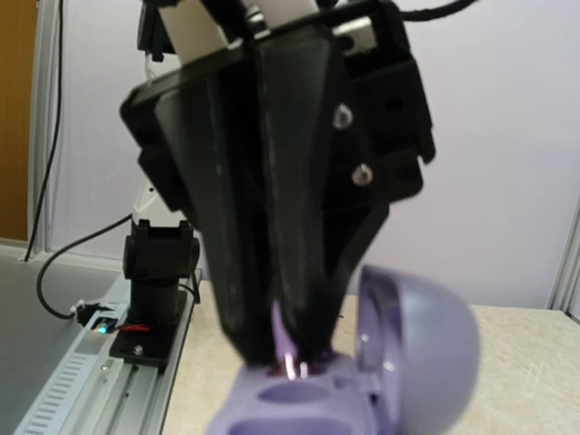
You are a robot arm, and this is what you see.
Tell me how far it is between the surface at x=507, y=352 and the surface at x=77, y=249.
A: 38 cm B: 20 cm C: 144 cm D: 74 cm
D

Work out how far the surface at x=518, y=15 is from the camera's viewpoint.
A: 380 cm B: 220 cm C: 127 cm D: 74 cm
D

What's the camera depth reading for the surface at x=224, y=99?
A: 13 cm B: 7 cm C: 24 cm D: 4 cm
A

